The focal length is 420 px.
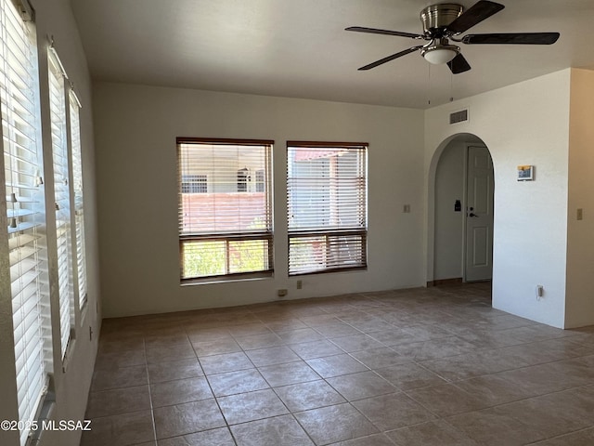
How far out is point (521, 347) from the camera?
3.73 metres

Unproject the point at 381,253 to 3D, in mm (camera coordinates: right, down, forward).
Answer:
(1203, 427, 5953)

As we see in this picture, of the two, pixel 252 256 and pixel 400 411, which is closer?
pixel 400 411

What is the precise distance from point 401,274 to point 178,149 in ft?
11.6

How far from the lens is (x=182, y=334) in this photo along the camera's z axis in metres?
4.17

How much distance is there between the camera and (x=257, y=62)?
12.6 ft

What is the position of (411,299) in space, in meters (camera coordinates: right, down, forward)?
(1.50, 1.00, 5.50)

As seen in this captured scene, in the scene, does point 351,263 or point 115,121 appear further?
point 351,263

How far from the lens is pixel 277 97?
5215mm

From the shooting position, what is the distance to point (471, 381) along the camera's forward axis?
3064 mm

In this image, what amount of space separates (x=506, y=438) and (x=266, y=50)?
126 inches

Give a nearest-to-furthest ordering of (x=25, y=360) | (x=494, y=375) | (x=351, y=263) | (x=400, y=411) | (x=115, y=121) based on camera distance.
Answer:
(x=25, y=360), (x=400, y=411), (x=494, y=375), (x=115, y=121), (x=351, y=263)

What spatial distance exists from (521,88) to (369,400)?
3.70m

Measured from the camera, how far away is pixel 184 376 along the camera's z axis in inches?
125

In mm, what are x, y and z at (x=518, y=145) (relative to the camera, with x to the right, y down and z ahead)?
(2420, -847, 4594)

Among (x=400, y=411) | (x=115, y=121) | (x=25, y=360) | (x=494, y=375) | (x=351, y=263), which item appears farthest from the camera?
(x=351, y=263)

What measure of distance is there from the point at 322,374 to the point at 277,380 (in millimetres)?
354

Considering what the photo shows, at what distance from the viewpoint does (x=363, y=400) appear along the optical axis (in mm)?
2801

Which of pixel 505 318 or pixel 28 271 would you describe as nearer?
pixel 28 271

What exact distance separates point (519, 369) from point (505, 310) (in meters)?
1.73

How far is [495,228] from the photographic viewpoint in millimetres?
4984

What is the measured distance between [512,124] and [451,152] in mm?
1662

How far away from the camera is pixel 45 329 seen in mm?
1615
